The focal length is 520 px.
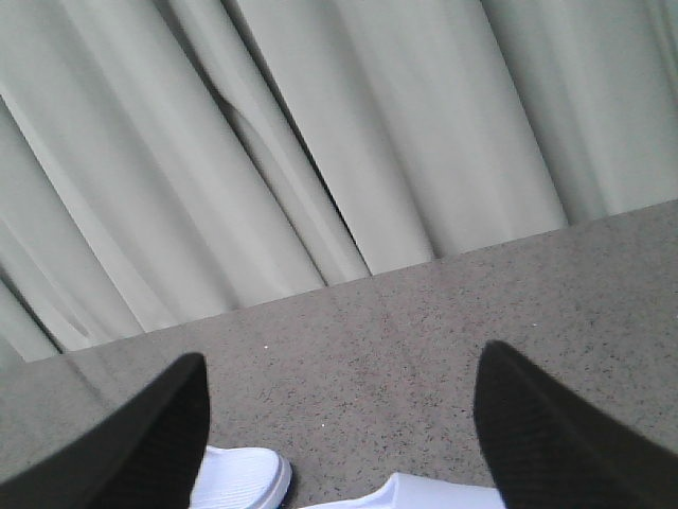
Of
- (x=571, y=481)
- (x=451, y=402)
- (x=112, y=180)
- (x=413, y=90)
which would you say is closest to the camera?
(x=571, y=481)

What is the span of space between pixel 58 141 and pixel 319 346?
0.495 metres

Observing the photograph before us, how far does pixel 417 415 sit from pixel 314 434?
4.30 inches

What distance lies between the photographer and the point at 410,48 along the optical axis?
616 millimetres

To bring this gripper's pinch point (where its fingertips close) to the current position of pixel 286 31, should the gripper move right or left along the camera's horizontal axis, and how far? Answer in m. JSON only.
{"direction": "left", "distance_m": 0.068}

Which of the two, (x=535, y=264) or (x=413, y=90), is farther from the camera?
(x=413, y=90)

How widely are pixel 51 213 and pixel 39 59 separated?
26.2 centimetres

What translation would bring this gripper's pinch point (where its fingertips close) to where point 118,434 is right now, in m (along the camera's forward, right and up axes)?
(-0.036, -0.035, 0.002)

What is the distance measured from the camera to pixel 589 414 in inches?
3.26

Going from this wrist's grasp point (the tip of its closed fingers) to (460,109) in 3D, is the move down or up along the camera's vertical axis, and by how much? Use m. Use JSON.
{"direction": "up", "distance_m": 0.189}

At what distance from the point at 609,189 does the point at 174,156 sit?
58.6cm

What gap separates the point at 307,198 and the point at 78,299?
0.501 meters

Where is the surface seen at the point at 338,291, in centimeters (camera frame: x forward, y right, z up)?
(76.1, -0.7, -7.0)

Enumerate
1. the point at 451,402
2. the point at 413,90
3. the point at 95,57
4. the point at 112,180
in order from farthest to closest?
the point at 112,180 → the point at 95,57 → the point at 413,90 → the point at 451,402

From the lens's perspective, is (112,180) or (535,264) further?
(112,180)

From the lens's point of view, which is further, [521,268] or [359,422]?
[521,268]

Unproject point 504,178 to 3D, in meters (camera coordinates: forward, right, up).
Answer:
(0.631, 0.196, 0.078)

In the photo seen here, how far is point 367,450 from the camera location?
1.511 feet

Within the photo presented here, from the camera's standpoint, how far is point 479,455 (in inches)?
15.89

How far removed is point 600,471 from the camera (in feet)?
0.220

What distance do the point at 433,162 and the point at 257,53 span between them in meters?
0.265

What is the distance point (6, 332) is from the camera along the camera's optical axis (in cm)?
106.3

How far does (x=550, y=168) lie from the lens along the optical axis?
2.077 feet

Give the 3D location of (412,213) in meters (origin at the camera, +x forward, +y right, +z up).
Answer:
(0.704, 0.095, 0.040)

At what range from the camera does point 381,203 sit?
69.4 centimetres

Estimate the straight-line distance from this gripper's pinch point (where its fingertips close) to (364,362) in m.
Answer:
0.472

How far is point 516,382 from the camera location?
0.093 m
